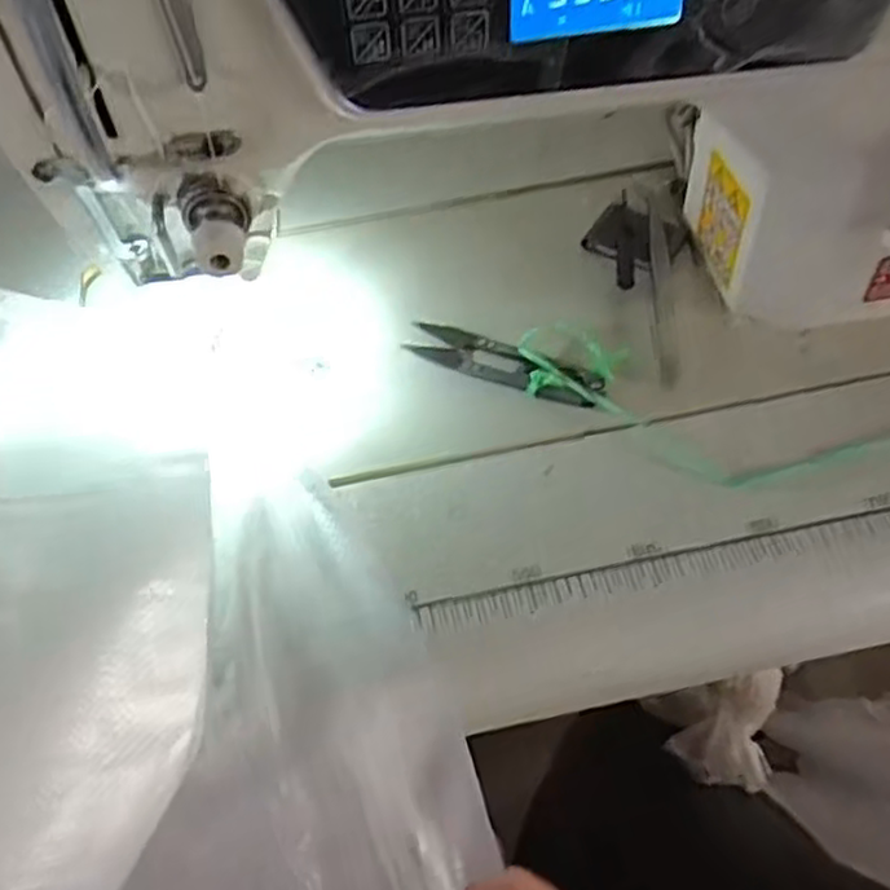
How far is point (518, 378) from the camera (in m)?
0.419
